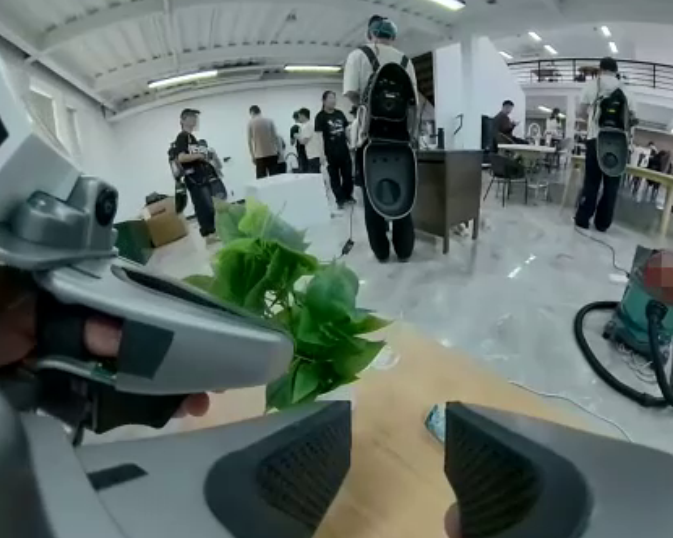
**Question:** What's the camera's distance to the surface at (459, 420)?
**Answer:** The surface at (459, 420) sits about 7 centimetres away.

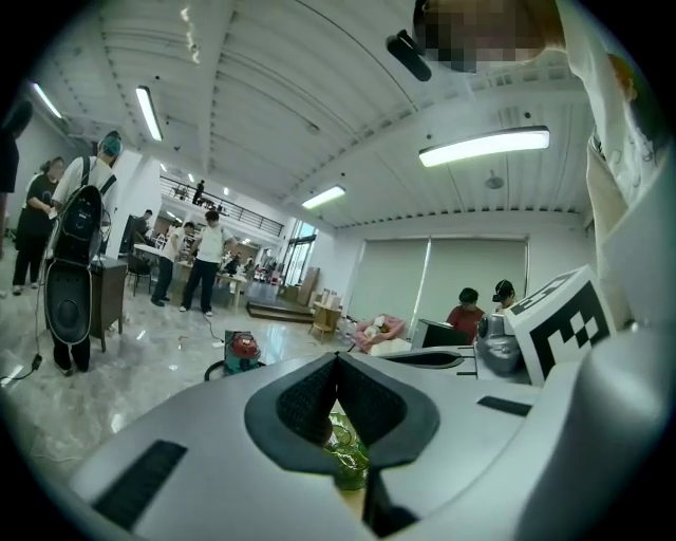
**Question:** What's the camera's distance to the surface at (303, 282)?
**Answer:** The surface at (303, 282) sits about 510 centimetres away.

